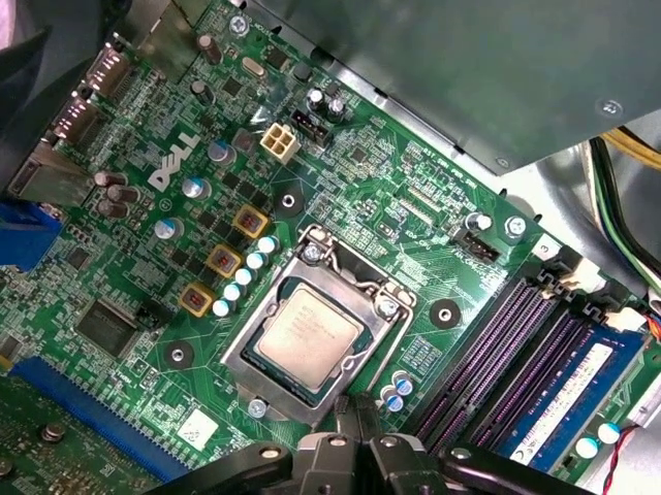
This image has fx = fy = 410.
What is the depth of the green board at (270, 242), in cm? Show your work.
Physical size ≈ 15.9 cm
Endpoints: (139, 427), (370, 104)
Size in pixels = √((370 - 139)² + (427 - 104)²) = 397 px
Distance from the camera = focal length · physical size / size in pixels = 410 · 15.9 / 397 = 16.4 cm
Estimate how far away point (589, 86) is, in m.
0.090
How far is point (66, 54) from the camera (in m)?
0.104
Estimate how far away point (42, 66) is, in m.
0.104
